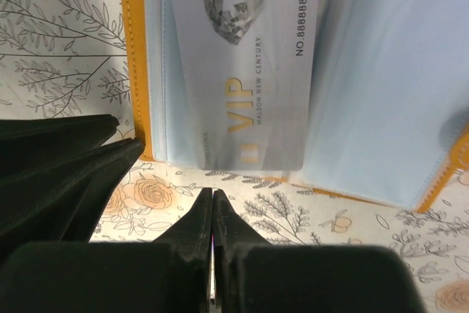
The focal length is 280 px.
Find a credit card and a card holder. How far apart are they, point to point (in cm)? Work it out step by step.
Credit card: at (245, 39), depth ≈ 11.2 cm
Card holder: at (398, 107), depth ≈ 12.0 cm
Offset in the image plane ≈ 7.1 cm
Depth offset = 12.0 - 11.2 = 0.8 cm
Total distance = √(offset in the image plane² + depth offset²) = √(7.1² + 0.8²) = 7.1 cm
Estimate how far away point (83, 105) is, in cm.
15.8
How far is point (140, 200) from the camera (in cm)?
19.4
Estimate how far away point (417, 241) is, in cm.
16.8
